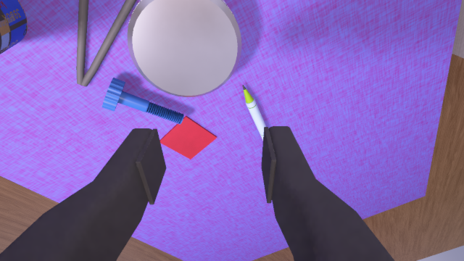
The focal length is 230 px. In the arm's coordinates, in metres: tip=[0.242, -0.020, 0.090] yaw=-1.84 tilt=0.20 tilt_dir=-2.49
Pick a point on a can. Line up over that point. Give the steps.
Can: pixel (184, 45)
Spot straight below the gripper: (200, 61)
Gap right in the image ≈ -0.011 m
Gap up in the image ≈ 0.014 m
Image right, in the arm's axes = (cos(yaw), sin(yaw)) = (cos(-1.84), sin(-1.84)) = (-0.266, -0.964)
Image up, in the arm's axes = (-sin(yaw), cos(yaw)) = (0.964, -0.266)
Move = gap right × image right + gap up × image up = -0.011 × (-0.266, -0.964) + 0.014 × (0.964, -0.266) = (0.016, 0.007) m
New position = tip + move = (0.242, -0.020) + (0.016, 0.007) = (0.258, -0.013) m
Length of the move = √(0.016² + 0.007²) = 0.017 m
Lined up before the move (within 0.02 m)? 0.017 < 0.02, so yes
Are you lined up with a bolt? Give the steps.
Bolt: pixel (136, 103)
Spot straight below the gripper: (200, 61)
Gap right in the image ≈ -0.062 m
Gap up in the image ≈ -0.041 m
Image right, in the arm's axes = (cos(yaw), sin(yaw)) = (cos(-1.84), sin(-1.84)) = (-0.266, -0.964)
Image up, in the arm's axes = (-sin(yaw), cos(yaw)) = (0.964, -0.266)
Move = gap right × image right + gap up × image up = -0.062 × (-0.266, -0.964) + (-0.041) × (0.964, -0.266) = (-0.023, 0.071) m
New position = tip + move = (0.242, -0.020) + (-0.023, 0.071) = (0.219, 0.051) m
Length of the move = √((-0.023)² + 0.071²) = 0.075 m
Lined up (within 0.02 m)? 0.075 ≥ 0.02, so no
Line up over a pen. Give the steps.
Pen: pixel (254, 112)
Spot straight below the gripper: (200, 61)
Gap right in the image ≈ 0.052 m
Gap up in the image ≈ -0.073 m
Image right, in the arm's axes = (cos(yaw), sin(yaw)) = (cos(-1.84), sin(-1.84)) = (-0.266, -0.964)
Image up, in the arm's axes = (-sin(yaw), cos(yaw)) = (0.964, -0.266)
Move = gap right × image right + gap up × image up = 0.052 × (-0.266, -0.964) + (-0.073) × (0.964, -0.266) = (-0.084, -0.031) m
New position = tip + move = (0.242, -0.020) + (-0.084, -0.031) = (0.158, -0.051) m
Length of the move = √((-0.084)² + (-0.031)²) = 0.090 m
Lined up before the move (within 0.02 m)? 0.090 ≥ 0.02, so no
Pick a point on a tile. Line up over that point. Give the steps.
Tile: pixel (188, 138)
Spot straight below the gripper: (200, 61)
Gap right in the image ≈ -0.025 m
Gap up in the image ≈ -0.105 m
Image right, in the arm's axes = (cos(yaw), sin(yaw)) = (cos(-1.84), sin(-1.84)) = (-0.266, -0.964)
Image up, in the arm's axes = (-sin(yaw), cos(yaw)) = (0.964, -0.266)
Move = gap right × image right + gap up × image up = -0.025 × (-0.266, -0.964) + (-0.105) × (0.964, -0.266) = (-0.095, 0.052) m
New position = tip + move = (0.242, -0.020) + (-0.095, 0.052) = (0.147, 0.032) m
Length of the move = √((-0.095)² + 0.052²) = 0.108 m
Lined up before the move (within 0.02 m)? 0.108 ≥ 0.02, so no
